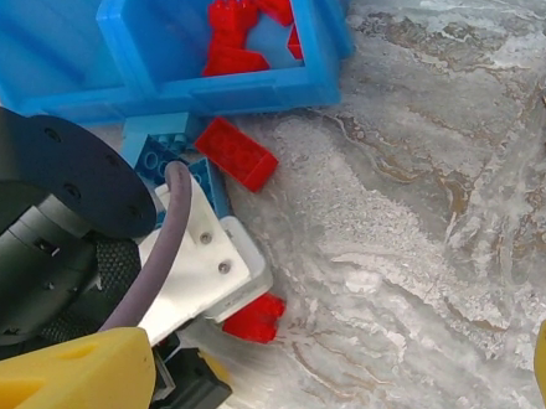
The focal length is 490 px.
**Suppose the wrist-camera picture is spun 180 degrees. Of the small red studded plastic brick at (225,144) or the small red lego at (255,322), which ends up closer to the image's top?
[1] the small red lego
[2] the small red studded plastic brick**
1

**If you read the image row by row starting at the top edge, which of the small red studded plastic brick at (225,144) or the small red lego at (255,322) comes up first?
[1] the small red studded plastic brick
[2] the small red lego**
1

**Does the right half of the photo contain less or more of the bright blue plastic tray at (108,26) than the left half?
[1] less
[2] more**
1

